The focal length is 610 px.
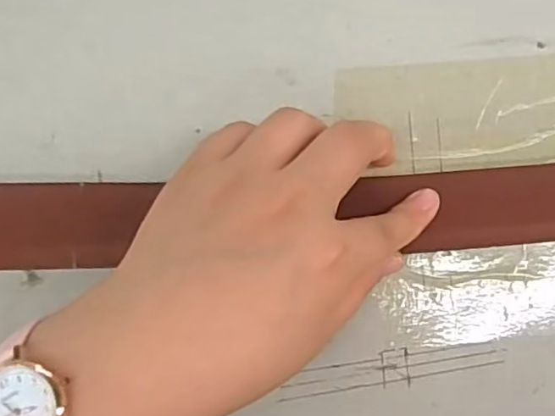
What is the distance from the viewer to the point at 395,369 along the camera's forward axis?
0.865 feet

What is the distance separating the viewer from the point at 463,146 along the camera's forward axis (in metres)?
0.27

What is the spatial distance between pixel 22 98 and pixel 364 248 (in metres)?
0.17

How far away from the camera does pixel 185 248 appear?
21.4cm

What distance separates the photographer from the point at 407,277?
0.877 ft

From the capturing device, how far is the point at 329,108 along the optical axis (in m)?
0.28

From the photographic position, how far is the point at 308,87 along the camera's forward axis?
280mm

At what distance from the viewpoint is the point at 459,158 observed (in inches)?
10.71

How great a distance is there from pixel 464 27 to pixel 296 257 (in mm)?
152

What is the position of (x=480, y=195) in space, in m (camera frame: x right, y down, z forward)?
(0.095, -0.006, 0.268)

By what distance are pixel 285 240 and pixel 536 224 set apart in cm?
13.1

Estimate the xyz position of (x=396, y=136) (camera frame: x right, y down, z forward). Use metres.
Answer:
(0.057, -0.033, 0.275)

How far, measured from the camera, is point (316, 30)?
282mm

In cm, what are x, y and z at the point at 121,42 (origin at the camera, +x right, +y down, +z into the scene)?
(-6.5, -7.3, 29.1)

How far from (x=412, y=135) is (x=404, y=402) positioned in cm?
12.0

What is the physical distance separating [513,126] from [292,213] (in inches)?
5.03

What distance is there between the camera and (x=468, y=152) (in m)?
0.27
